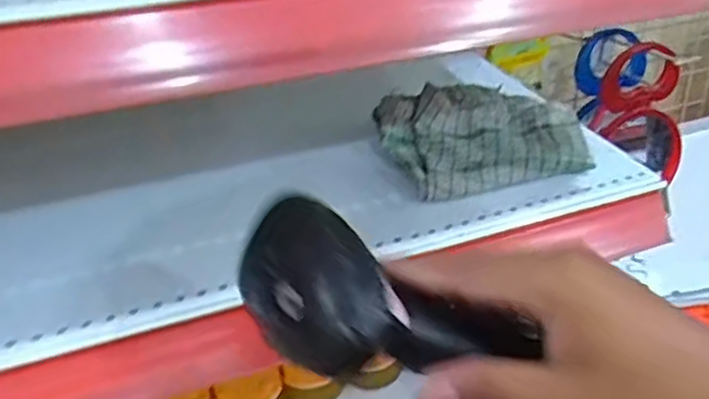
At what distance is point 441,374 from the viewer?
30.7 centimetres

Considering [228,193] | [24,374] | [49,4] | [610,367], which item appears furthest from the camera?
[228,193]

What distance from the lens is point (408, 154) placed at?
0.55 m

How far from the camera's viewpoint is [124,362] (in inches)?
16.49

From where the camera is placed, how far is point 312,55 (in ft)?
1.16

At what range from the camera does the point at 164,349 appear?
42.2 centimetres

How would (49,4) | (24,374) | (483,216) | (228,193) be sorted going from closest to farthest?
(49,4)
(24,374)
(483,216)
(228,193)

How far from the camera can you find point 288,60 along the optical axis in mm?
352

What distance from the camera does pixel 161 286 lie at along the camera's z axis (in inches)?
17.80

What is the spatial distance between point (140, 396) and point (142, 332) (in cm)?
3.6

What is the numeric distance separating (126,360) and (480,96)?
341mm

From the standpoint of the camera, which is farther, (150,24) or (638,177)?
(638,177)

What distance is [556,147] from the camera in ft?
1.74

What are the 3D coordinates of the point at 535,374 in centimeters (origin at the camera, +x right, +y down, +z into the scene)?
(7.5, 7.3, 29.0)

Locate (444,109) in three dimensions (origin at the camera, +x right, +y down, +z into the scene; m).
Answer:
(0.073, -0.073, 0.577)

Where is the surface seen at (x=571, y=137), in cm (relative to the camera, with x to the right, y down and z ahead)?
(16.6, -4.8, 53.4)

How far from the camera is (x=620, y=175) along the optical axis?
1.703 feet

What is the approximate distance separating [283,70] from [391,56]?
0.06 m

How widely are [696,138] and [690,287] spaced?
0.738 ft

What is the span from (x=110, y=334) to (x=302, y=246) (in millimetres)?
158

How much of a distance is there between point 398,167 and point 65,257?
232mm

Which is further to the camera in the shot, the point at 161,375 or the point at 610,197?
the point at 610,197

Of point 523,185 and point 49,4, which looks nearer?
point 49,4
